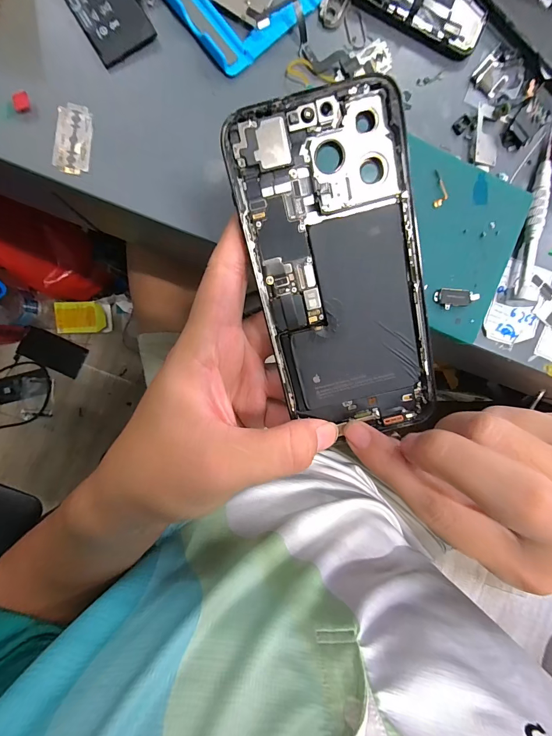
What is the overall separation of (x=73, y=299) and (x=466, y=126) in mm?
866

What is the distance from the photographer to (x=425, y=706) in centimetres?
18.9

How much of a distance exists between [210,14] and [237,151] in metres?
0.15

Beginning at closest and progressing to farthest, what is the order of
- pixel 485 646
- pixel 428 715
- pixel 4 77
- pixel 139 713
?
pixel 139 713 → pixel 428 715 → pixel 4 77 → pixel 485 646

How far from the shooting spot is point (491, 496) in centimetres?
11.5

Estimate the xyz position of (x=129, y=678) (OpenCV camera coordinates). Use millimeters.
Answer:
(-75, 158, 169)

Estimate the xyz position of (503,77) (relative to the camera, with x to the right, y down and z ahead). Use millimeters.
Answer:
(158, -201, 230)

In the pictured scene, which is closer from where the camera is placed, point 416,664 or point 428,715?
point 428,715

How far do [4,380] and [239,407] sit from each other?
99.4 cm

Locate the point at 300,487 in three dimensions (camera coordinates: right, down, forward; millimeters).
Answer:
(26, 129, 359)

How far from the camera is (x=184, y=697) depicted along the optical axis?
0.17 m

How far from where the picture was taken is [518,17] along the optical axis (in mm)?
226

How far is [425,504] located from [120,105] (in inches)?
11.42

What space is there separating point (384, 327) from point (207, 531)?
0.24m

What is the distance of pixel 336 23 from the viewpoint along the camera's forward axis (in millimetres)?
220

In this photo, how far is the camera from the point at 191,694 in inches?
6.56

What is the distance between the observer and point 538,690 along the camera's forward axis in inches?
8.99

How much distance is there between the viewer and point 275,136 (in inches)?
5.50

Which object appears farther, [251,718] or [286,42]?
[286,42]

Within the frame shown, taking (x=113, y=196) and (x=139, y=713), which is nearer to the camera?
(x=139, y=713)

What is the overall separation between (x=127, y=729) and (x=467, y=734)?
0.18 meters

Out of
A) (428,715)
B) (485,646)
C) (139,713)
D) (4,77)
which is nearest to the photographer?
(139,713)

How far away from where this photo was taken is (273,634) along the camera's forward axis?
0.665 ft
